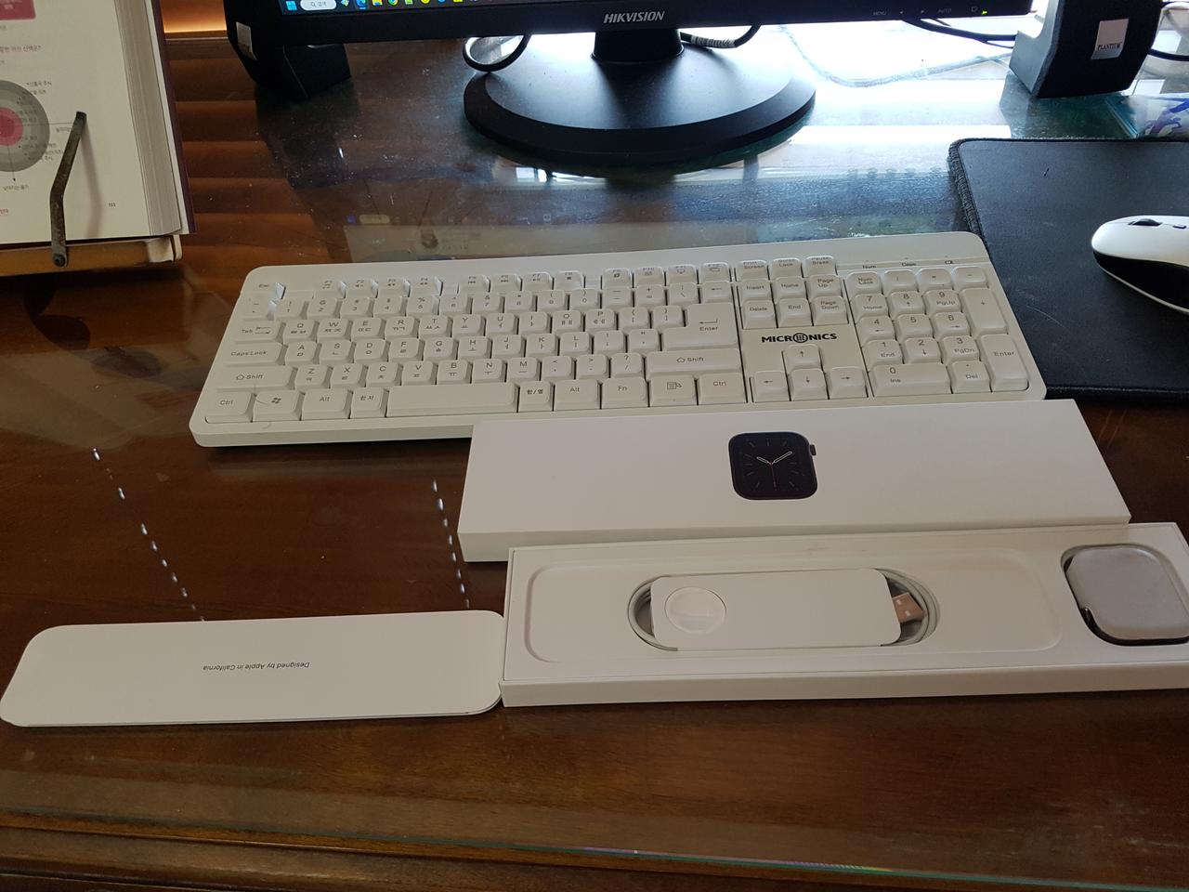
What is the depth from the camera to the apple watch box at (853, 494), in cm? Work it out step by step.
Edges: (460, 498), (1104, 460)
Real size across the view ≈ 30.8 cm
Apparent size = sqrt((1104 - 460)^2 + (498 - 460)^2) = 645 px
Focal length ≈ 890 px
Distance = focal length * real size / apparent size = 890 * 30.8 / 645 = 42.5 cm
